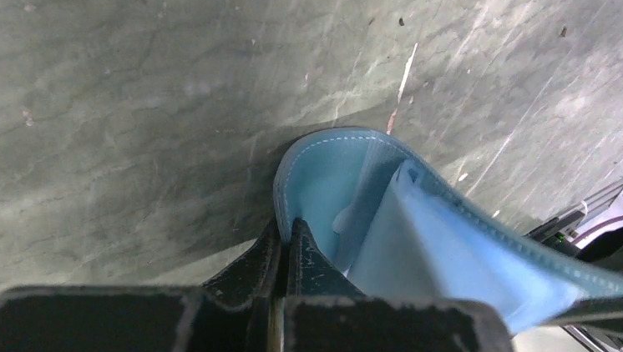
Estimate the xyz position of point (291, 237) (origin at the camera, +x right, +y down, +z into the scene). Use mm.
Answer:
(-7, 20, 117)

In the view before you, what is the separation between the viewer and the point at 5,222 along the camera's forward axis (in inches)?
3.51

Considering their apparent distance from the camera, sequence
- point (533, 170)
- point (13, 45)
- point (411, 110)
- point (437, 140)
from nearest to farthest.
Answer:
point (13, 45)
point (411, 110)
point (437, 140)
point (533, 170)

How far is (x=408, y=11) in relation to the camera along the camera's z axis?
0.13 metres

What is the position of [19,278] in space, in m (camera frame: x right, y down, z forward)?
(-0.083, 0.029, 0.100)

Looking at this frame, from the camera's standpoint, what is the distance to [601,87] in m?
0.28

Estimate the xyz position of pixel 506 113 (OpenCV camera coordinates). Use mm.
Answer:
(116, -37, 217)

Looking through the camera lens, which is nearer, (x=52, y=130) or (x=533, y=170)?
(x=52, y=130)

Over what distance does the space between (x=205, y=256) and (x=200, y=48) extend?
0.259 feet

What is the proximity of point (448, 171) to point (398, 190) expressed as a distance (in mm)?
85

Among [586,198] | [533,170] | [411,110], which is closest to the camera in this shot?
[411,110]

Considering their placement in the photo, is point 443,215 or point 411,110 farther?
point 411,110

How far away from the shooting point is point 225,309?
0.04 meters

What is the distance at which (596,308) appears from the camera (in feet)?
0.42

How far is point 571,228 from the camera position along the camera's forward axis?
514 mm

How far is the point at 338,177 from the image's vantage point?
0.15 m

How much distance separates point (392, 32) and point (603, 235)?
0.14 meters

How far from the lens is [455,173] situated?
0.726 ft

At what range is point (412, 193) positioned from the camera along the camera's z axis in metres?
0.14

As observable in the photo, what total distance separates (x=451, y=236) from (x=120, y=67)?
113 mm

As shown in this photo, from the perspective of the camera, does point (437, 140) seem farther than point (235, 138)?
Yes

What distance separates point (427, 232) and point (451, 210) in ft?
0.04

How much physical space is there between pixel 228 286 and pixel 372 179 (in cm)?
9.8
